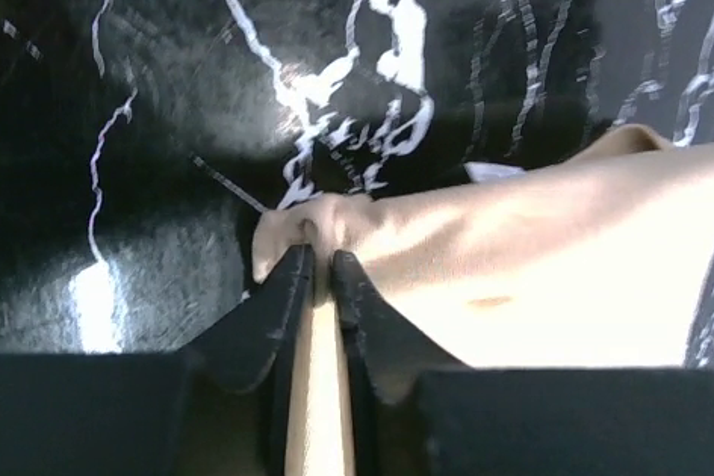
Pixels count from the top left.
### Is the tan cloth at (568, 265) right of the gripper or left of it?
Right

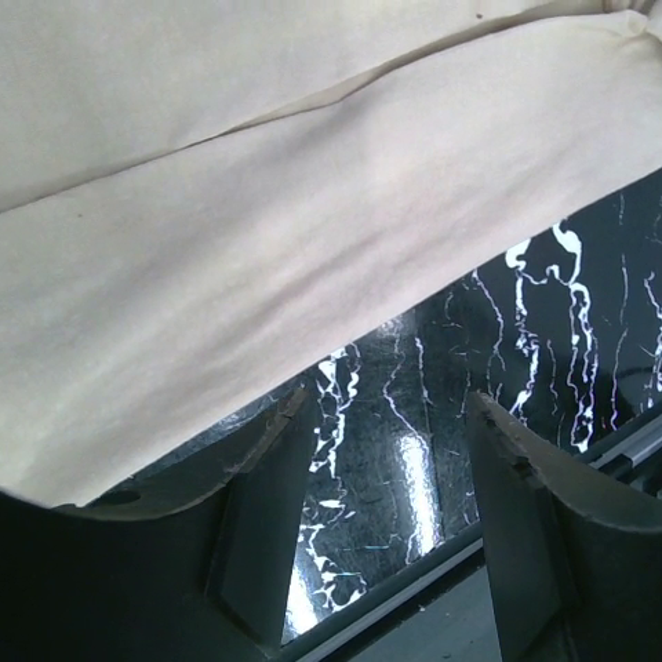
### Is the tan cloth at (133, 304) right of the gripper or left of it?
Left

